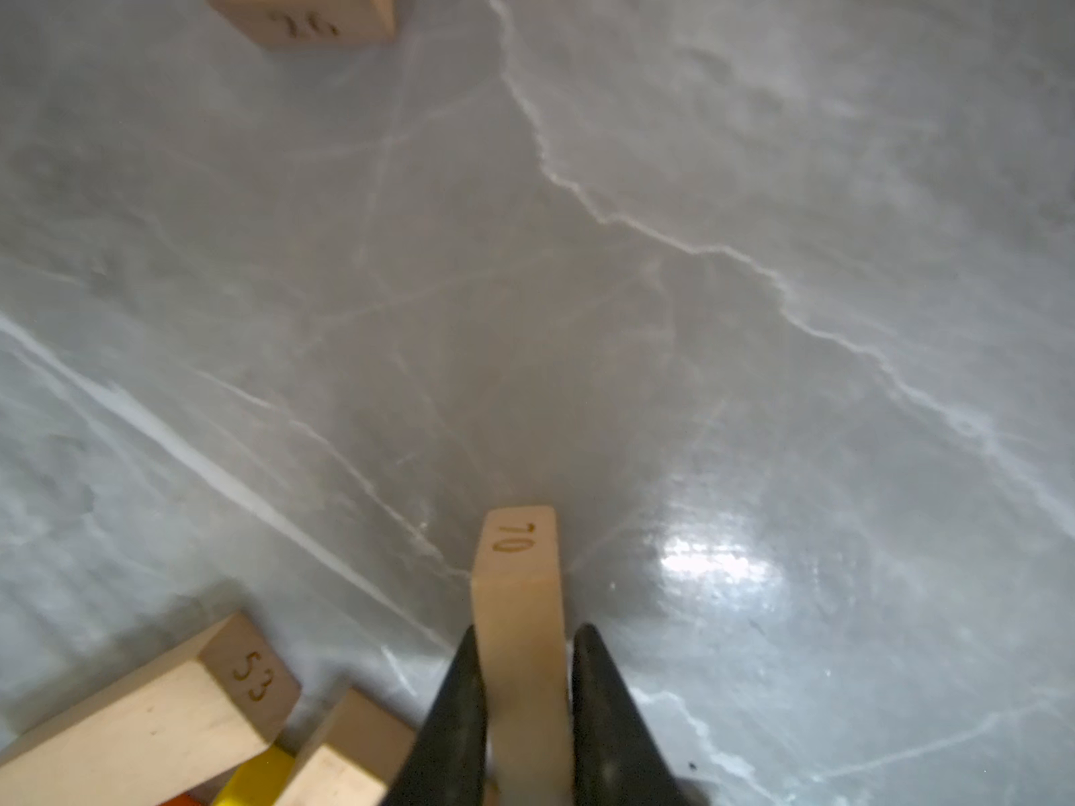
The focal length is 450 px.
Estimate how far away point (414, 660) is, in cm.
10.5
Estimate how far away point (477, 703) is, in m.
0.074
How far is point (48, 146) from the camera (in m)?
0.084
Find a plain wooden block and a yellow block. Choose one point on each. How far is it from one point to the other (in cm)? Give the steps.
Plain wooden block: at (515, 563), depth ≈ 7.8 cm
Yellow block: at (265, 770), depth ≈ 10.7 cm
Gap in the image plane ≈ 8.2 cm
Depth gap = 10.7 - 7.8 = 2.9 cm
Total distance = √(gap in the image plane² + depth gap²) = √(8.2² + 2.9²) = 8.7 cm
